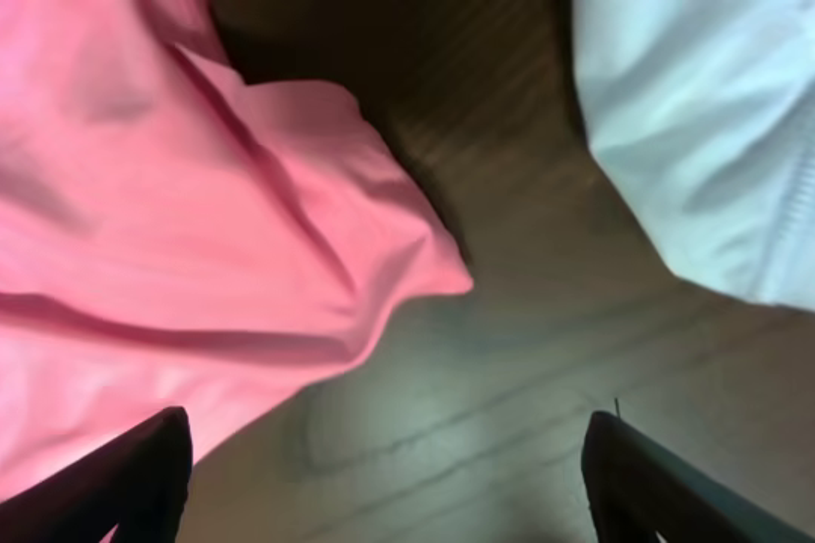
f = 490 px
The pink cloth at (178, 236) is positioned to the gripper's left.
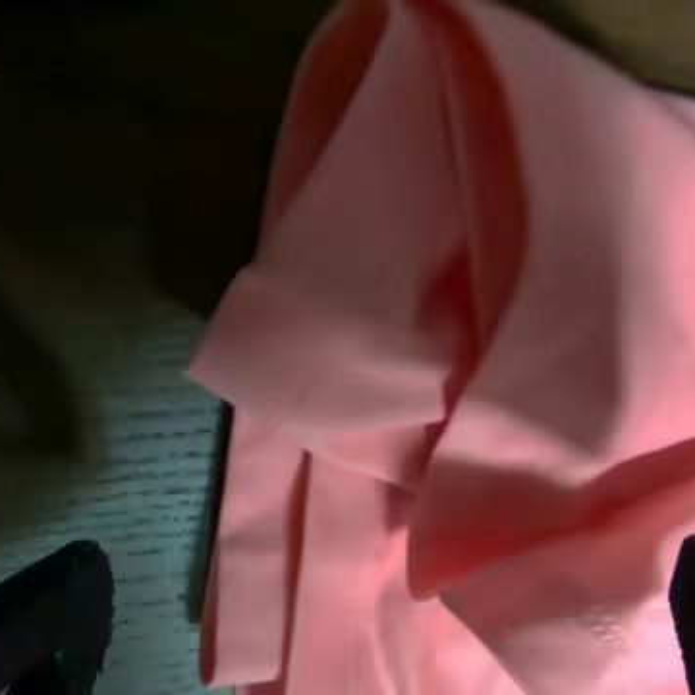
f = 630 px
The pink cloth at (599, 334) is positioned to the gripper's right.
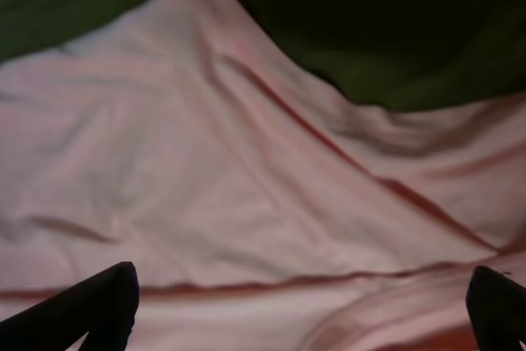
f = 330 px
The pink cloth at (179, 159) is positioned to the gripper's left.
